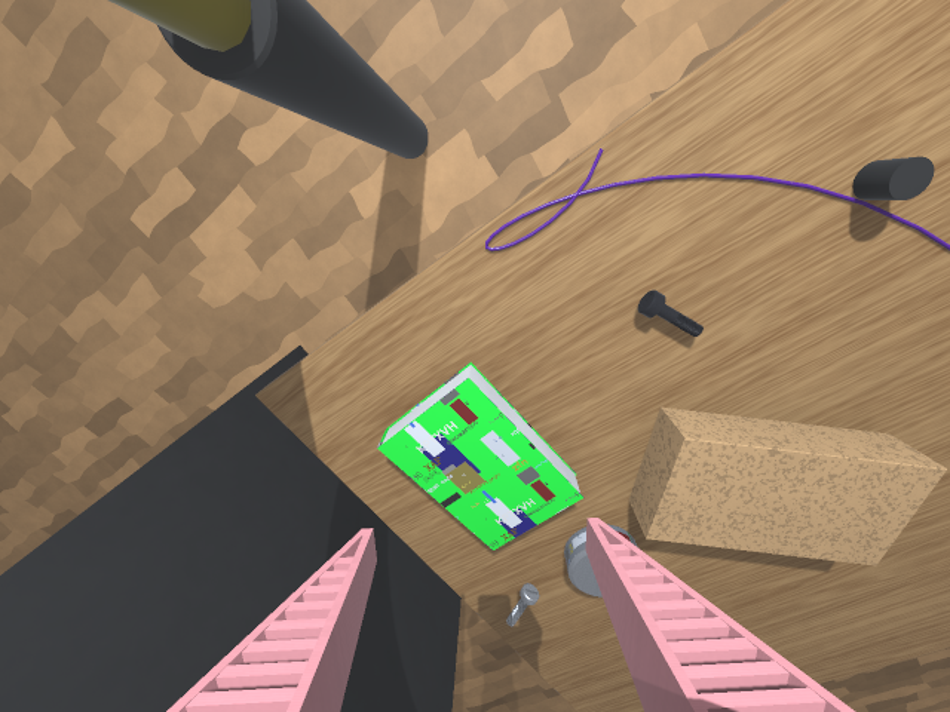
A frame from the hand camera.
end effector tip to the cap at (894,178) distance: 0.387 metres.
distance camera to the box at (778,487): 0.350 metres.
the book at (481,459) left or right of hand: Right.
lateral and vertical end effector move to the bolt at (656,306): Right by 0.159 metres, up by 0.025 metres.
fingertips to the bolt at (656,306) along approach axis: 0.241 metres.
